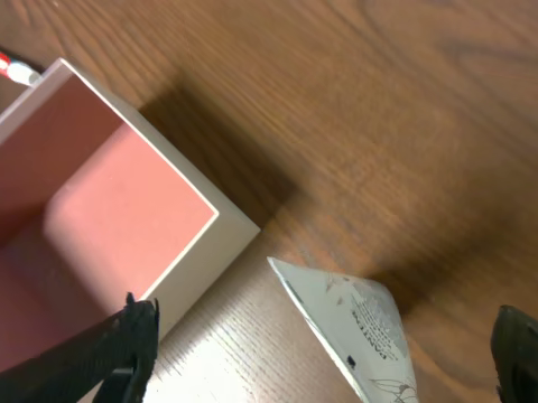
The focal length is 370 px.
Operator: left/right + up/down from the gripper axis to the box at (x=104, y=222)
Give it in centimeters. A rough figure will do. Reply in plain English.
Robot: The in-plane displacement from the gripper axis to the box at (x=104, y=222) amounts to 21 cm to the left and 9 cm down.
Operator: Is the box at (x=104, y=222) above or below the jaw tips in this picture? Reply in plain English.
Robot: In the picture, the box at (x=104, y=222) is above the jaw tips.
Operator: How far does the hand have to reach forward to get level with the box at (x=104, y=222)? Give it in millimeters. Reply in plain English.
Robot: To be level with the box at (x=104, y=222), the gripper must still advance 235 mm.
